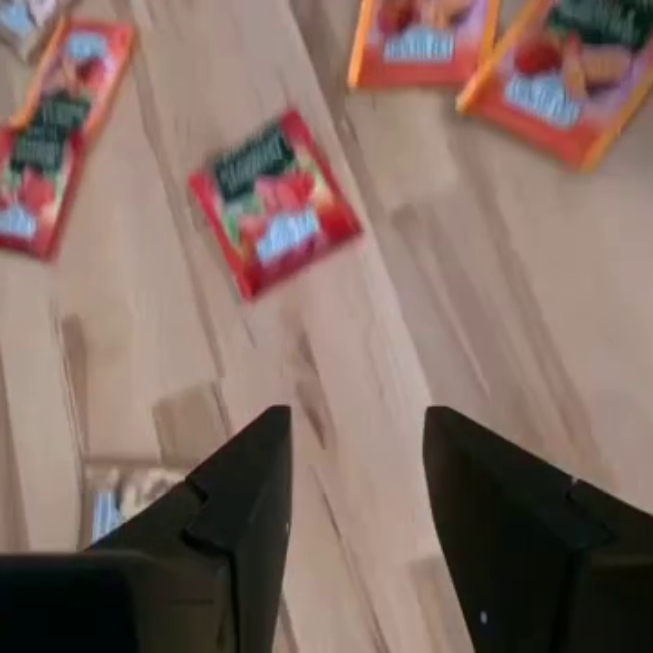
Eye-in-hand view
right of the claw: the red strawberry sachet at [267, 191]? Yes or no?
no
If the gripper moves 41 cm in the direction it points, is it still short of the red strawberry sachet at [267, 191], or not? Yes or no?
no
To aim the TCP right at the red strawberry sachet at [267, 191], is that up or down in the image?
up
